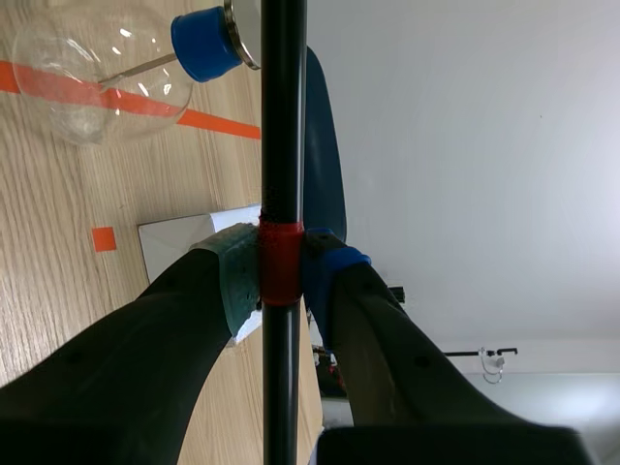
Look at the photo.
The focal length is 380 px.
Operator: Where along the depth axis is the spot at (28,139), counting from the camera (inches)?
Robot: 9.8 in.
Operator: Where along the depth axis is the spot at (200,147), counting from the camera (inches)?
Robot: 17.1 in.
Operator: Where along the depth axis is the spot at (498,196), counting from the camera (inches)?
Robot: 58.9 in.
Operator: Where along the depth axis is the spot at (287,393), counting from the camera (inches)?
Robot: 5.0 in.
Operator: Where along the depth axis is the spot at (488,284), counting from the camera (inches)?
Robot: 73.6 in.
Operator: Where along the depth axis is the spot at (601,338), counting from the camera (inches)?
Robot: 79.1 in.
